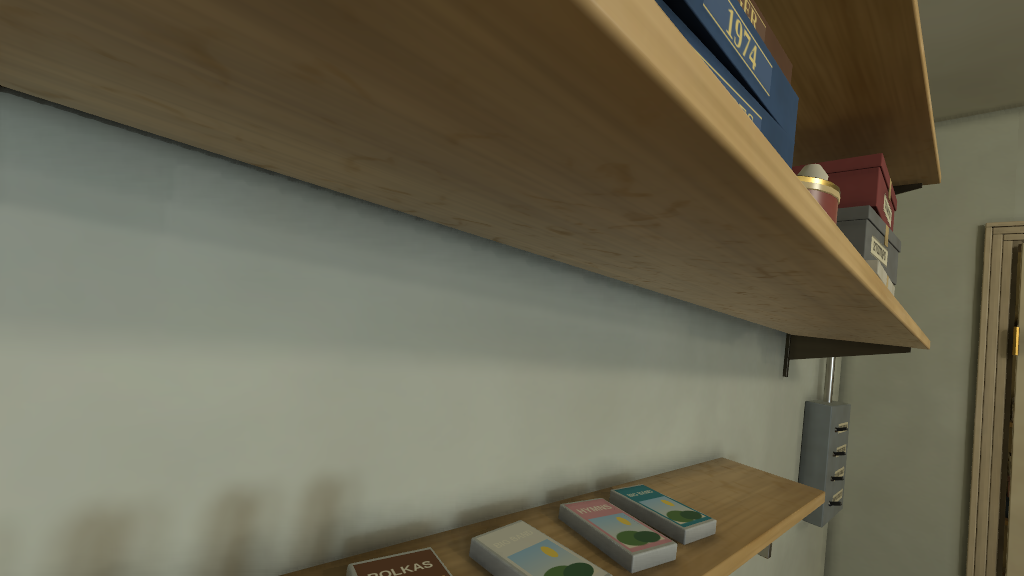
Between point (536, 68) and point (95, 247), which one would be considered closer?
point (536, 68)

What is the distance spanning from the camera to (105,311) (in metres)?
0.246

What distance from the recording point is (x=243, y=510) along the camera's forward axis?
297mm

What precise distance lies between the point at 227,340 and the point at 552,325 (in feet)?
1.095

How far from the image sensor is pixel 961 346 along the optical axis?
1405mm

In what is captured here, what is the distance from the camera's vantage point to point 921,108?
28.50 inches

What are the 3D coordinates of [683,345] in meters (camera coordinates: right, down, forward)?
(0.310, 0.104, 0.739)

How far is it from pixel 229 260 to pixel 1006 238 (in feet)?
7.027

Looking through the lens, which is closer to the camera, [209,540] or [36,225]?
[36,225]

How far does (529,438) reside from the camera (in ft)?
1.603

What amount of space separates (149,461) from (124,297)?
0.106 meters

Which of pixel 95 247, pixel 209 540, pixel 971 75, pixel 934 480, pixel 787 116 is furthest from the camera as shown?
pixel 934 480

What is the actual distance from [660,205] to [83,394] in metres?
0.358

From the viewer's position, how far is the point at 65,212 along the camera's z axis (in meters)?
0.234

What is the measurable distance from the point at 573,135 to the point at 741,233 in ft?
0.535

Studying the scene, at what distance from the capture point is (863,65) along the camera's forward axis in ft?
2.112

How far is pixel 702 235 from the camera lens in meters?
0.288

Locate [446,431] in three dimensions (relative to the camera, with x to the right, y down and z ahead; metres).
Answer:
(-0.066, 0.144, 0.410)

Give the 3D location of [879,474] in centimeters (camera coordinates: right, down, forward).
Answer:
(135.0, 68.5, 150.2)

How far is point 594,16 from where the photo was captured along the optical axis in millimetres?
105

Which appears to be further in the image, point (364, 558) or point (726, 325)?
point (726, 325)

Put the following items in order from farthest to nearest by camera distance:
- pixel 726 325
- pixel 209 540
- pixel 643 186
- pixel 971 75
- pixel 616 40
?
pixel 971 75 → pixel 726 325 → pixel 209 540 → pixel 643 186 → pixel 616 40

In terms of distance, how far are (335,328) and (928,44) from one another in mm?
1779
